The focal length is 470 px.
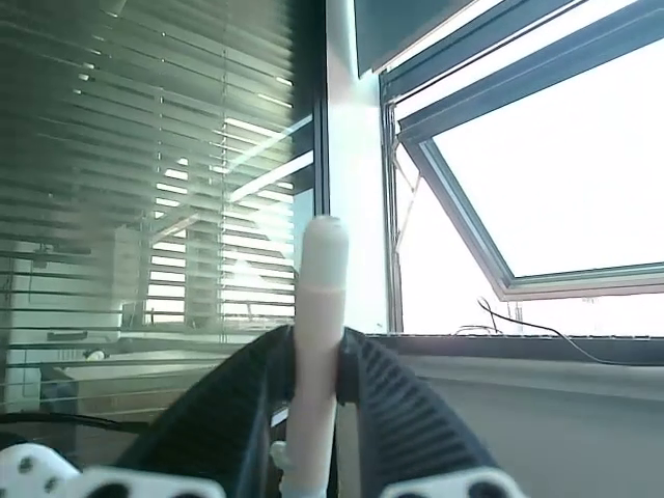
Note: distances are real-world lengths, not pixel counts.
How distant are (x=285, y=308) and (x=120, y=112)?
1.357ft

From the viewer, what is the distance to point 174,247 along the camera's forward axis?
738mm

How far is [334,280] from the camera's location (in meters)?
0.119

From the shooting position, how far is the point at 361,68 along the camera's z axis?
0.943m

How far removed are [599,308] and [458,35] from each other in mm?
561

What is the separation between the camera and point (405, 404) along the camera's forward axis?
0.097 metres

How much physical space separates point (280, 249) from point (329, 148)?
22.8cm

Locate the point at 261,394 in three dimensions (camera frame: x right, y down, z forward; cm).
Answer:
(-1.7, 3.1, 10.0)

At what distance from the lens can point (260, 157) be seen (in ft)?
2.789

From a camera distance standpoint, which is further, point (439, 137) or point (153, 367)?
point (439, 137)

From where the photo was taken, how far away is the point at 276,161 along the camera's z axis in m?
0.867

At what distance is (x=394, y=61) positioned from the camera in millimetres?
911

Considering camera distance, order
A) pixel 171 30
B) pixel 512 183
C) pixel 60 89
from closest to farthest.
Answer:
1. pixel 60 89
2. pixel 171 30
3. pixel 512 183

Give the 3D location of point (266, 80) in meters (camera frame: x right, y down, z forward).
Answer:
(-0.145, -0.315, 0.871)

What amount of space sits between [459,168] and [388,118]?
0.643 feet

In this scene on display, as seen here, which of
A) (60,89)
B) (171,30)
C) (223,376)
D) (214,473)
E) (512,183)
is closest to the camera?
(214,473)

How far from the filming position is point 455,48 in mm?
826

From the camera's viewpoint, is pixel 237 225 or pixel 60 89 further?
pixel 237 225

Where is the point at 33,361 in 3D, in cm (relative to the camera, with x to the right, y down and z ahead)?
(-39.8, 14.3, 60.0)

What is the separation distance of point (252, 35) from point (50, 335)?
60.5 centimetres

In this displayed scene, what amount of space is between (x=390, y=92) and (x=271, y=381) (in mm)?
944

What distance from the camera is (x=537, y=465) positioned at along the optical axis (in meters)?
0.513

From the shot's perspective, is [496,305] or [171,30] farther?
[496,305]
